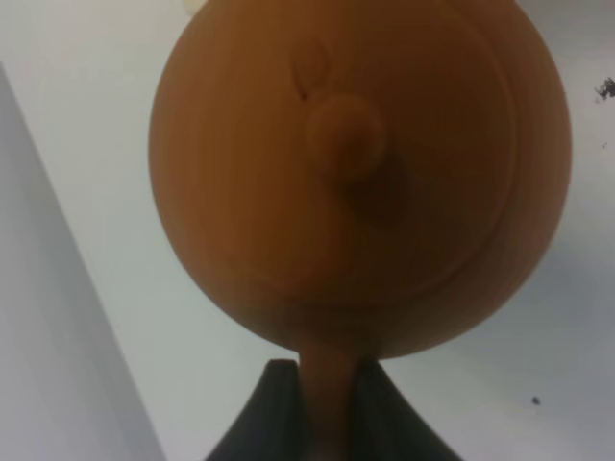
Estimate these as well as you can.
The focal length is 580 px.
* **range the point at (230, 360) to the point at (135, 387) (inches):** 4
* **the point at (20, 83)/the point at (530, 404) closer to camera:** point at (530, 404)
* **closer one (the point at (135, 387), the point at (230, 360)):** point at (230, 360)
